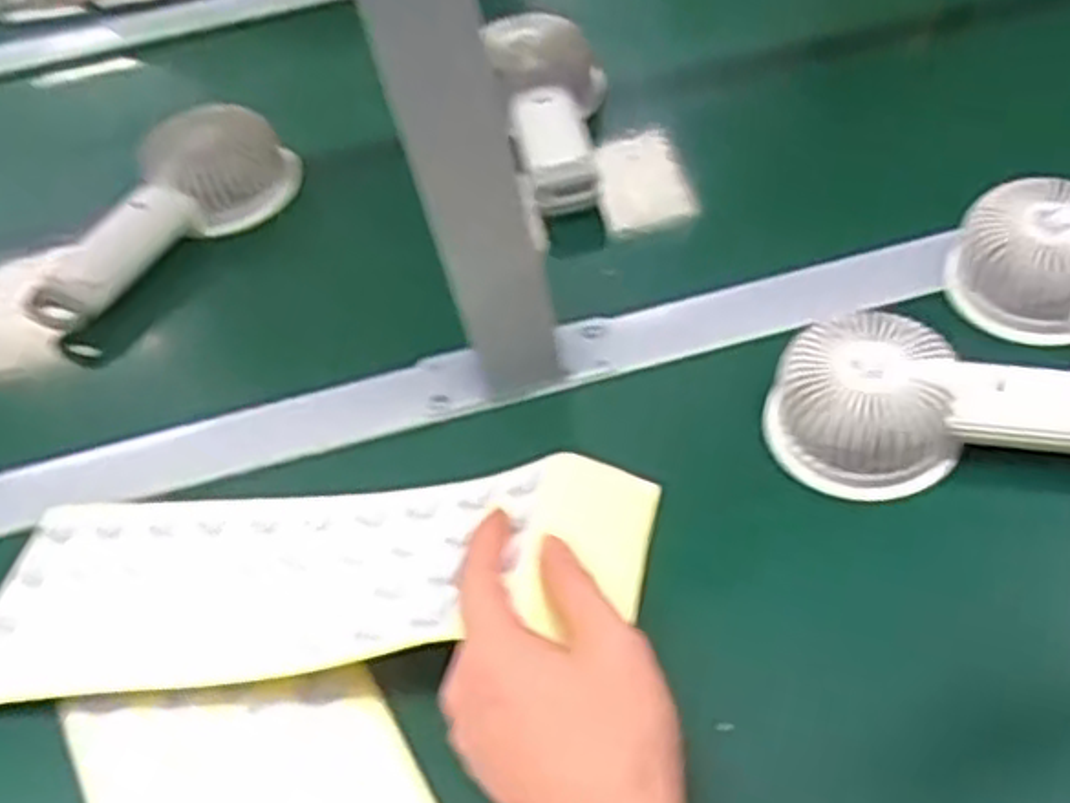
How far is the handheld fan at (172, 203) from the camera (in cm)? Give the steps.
Edge pixels: (24, 310), (295, 152)
True span ≈ 18.3 cm
Apparent span = √((295 - 24)² + (310 - 152)²) = 314 px
Focal length ≈ 1080 px
Distance from the camera = focal length × true span / apparent span = 1080 × 18.3 / 314 = 62.9 cm
